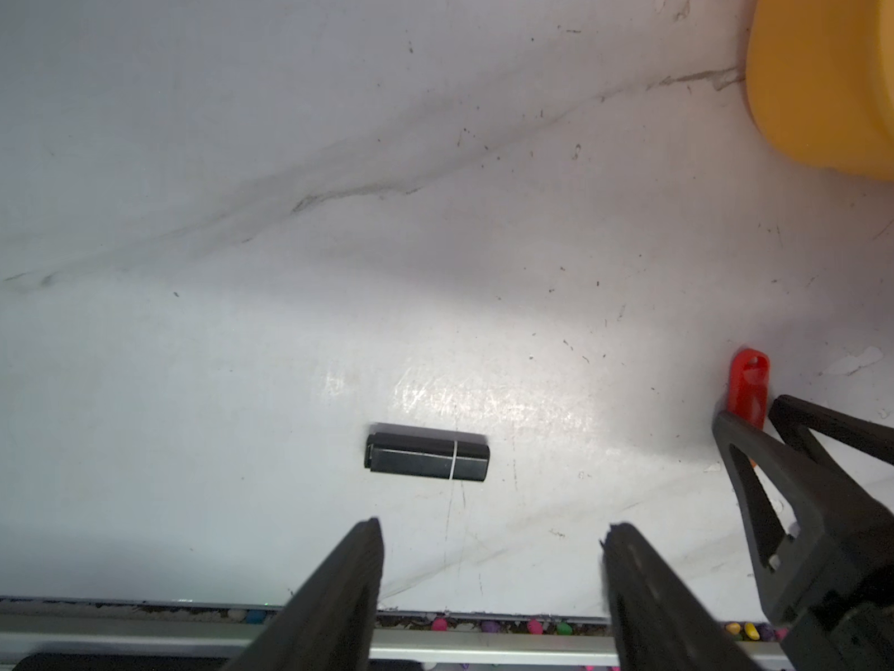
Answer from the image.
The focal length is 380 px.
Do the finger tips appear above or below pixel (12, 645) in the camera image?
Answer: above
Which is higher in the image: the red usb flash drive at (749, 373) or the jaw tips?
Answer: the red usb flash drive at (749, 373)
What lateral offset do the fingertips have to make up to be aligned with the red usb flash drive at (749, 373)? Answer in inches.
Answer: 4.8 in right
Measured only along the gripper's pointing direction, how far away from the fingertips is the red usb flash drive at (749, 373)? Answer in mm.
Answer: 96 mm
